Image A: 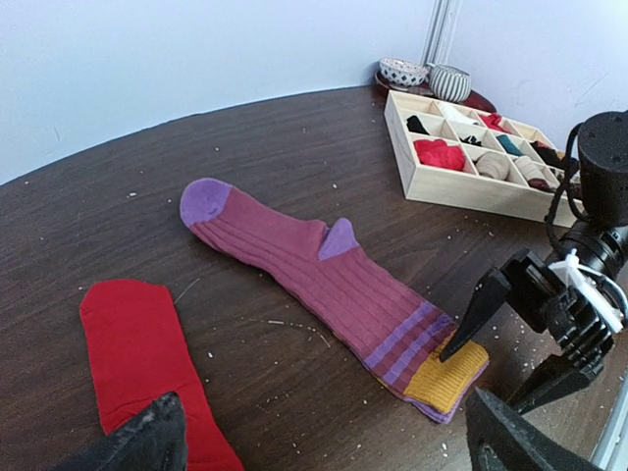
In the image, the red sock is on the left.
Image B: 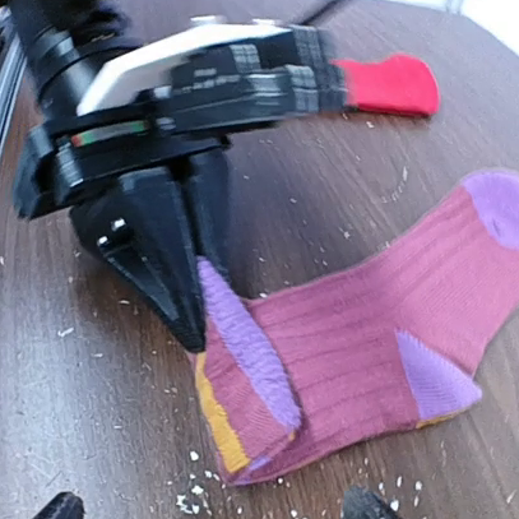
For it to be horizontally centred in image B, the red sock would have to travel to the left.
